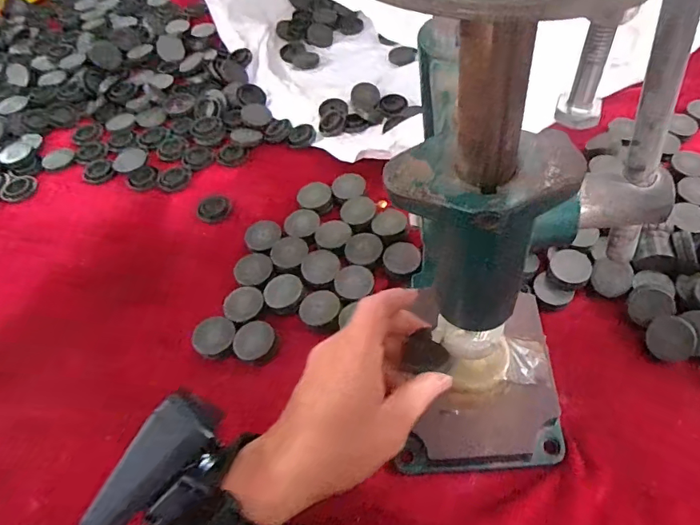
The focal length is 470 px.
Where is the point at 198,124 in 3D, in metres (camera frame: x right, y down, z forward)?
(-0.164, -0.154, 0.549)

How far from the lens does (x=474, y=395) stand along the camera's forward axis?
0.307 m

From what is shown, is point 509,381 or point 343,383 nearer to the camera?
point 343,383

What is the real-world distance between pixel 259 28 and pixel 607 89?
43.7 cm

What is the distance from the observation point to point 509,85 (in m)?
0.134

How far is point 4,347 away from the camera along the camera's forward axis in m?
0.768

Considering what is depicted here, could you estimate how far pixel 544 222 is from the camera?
19.7 cm

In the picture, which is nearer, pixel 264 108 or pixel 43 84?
pixel 264 108

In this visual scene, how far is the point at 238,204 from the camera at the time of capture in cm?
48.4

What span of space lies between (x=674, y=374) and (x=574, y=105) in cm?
27.8

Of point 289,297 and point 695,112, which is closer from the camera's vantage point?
point 289,297

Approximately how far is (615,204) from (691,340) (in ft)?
0.636

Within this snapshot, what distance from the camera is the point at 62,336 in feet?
2.687

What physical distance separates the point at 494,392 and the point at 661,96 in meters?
0.207

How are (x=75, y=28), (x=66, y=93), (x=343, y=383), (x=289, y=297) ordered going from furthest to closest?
(x=75, y=28), (x=66, y=93), (x=289, y=297), (x=343, y=383)

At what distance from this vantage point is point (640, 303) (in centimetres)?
33.3

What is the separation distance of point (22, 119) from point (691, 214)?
704 millimetres

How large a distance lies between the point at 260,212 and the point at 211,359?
0.161 metres

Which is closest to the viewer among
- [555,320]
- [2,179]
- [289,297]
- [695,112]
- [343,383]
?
[343,383]

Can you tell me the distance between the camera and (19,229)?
1.891ft

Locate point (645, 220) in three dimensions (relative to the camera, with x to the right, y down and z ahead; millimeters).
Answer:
(136, -20, 199)

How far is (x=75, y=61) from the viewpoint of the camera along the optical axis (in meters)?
0.644

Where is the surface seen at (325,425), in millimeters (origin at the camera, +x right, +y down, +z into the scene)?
(-12, 85, 245)
